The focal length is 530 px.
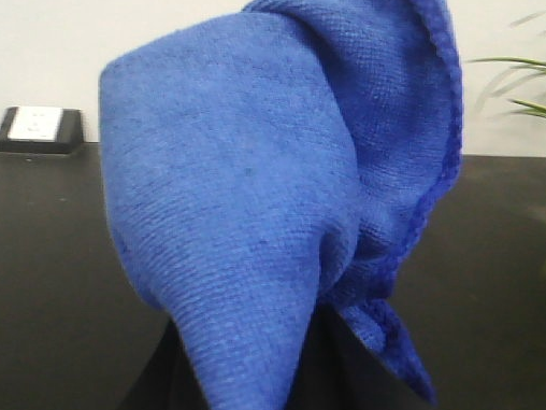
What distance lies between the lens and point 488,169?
107.0cm

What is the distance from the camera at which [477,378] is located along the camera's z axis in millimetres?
500

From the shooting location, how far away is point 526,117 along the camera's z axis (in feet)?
3.629

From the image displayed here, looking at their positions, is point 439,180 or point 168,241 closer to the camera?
point 168,241

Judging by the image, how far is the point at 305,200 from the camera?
10.3cm

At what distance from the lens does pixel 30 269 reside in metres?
0.625

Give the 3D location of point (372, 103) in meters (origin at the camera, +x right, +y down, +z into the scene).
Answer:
(0.022, -0.023, 0.121)

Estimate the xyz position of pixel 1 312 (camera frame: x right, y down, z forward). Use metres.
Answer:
(-0.279, 0.111, 0.544)

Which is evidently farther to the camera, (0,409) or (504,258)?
(504,258)

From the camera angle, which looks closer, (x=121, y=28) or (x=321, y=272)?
(x=321, y=272)

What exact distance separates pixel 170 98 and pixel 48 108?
1.055m

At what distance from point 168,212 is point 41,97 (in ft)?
3.564

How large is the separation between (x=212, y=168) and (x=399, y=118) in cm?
4.9

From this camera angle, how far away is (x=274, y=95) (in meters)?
0.113

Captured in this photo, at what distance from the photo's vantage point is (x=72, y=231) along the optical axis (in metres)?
0.722

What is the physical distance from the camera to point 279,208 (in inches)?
3.91

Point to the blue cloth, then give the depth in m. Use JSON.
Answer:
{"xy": [274, 209], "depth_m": 0.099}

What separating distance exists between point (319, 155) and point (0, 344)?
1.615 feet
